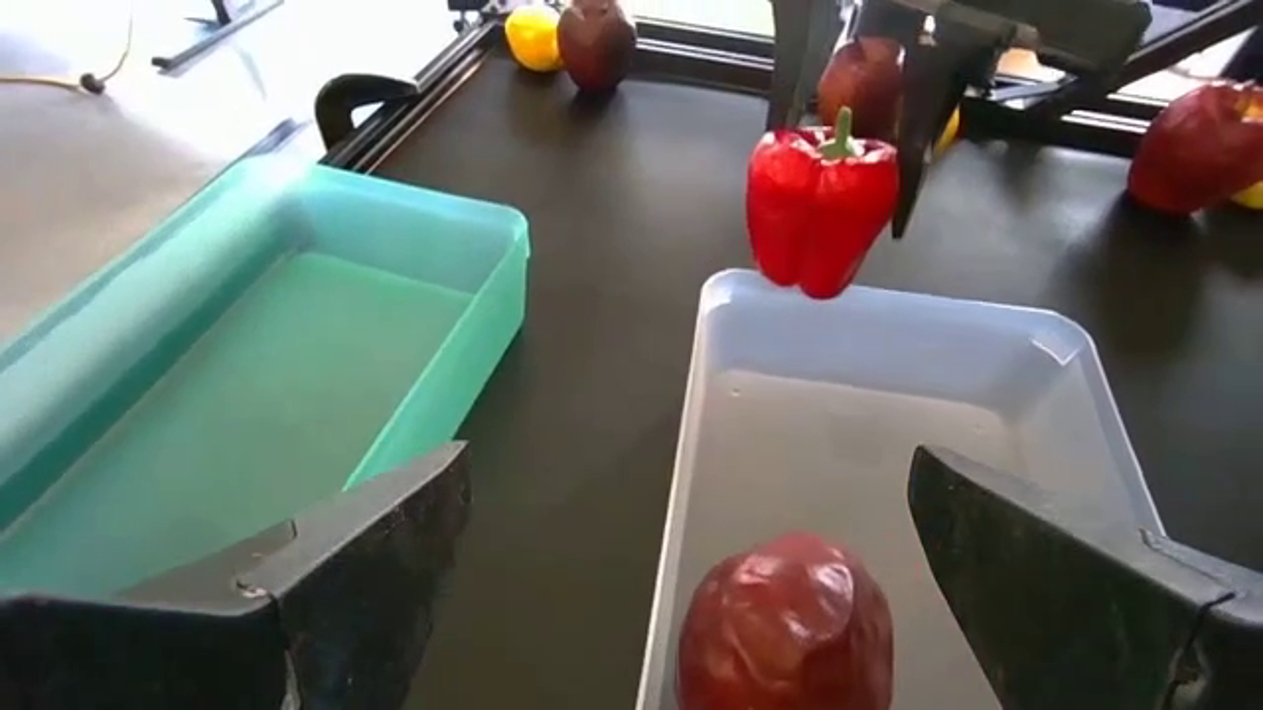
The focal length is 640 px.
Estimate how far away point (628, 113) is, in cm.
53.5
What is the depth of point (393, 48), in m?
2.288
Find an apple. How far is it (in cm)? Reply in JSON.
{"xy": [790, 622], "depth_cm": 19.5}
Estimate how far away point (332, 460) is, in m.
0.314
